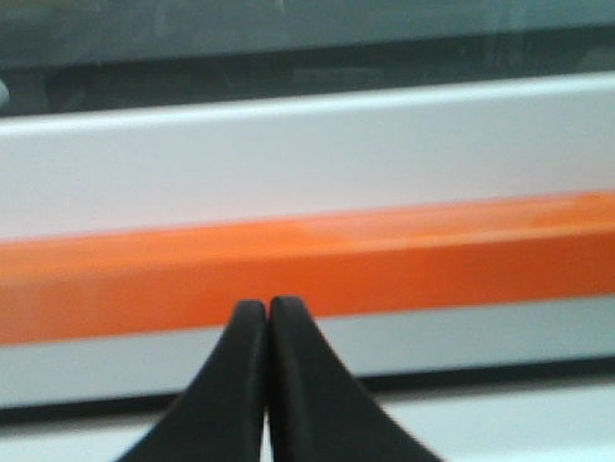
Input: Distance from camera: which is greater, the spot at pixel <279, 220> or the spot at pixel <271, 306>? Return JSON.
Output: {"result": "spot at pixel <279, 220>"}
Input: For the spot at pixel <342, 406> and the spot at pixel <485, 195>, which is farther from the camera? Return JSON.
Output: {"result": "spot at pixel <485, 195>"}
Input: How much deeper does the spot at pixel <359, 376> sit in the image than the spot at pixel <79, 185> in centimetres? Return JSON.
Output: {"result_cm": 4.0}
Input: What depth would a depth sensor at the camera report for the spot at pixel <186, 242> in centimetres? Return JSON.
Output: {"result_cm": 17.9}
